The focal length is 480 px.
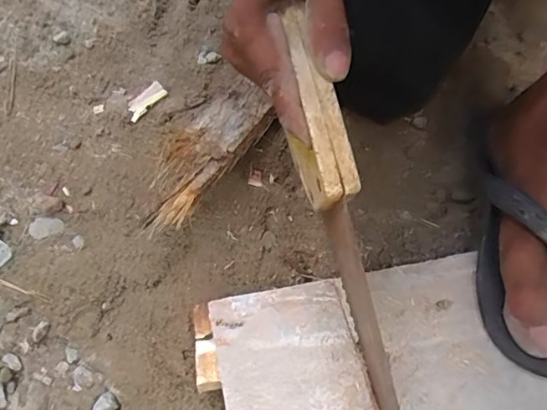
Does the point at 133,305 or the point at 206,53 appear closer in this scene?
the point at 133,305

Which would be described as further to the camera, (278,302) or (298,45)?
(278,302)

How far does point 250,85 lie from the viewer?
1.399ft

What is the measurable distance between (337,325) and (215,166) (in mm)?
148

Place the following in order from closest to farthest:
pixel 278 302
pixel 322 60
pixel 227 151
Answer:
1. pixel 322 60
2. pixel 278 302
3. pixel 227 151

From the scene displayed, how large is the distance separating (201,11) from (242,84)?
111 mm

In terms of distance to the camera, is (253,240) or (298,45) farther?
(253,240)

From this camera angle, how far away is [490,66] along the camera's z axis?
1.626 feet

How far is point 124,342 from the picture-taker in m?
0.371

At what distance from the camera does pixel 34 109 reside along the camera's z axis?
42.9 cm

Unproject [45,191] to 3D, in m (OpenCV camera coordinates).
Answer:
(-0.198, -0.012, 0.409)

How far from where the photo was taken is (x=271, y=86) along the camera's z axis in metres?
0.272

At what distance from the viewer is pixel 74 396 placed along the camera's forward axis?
35.8 centimetres

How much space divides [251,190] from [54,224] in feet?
0.557

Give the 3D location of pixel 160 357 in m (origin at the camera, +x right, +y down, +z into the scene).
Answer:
(-0.087, 0.117, 0.366)

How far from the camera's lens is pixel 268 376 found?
0.315 metres

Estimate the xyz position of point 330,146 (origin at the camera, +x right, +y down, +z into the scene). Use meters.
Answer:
(0.031, -0.032, 0.267)

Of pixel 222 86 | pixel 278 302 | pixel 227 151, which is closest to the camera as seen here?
pixel 278 302

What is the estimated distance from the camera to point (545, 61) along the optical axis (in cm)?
52.5

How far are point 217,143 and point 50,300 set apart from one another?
7.29 inches

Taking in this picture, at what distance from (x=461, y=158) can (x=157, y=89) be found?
11.09 inches

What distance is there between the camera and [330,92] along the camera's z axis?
271mm

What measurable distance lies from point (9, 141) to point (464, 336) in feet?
1.327
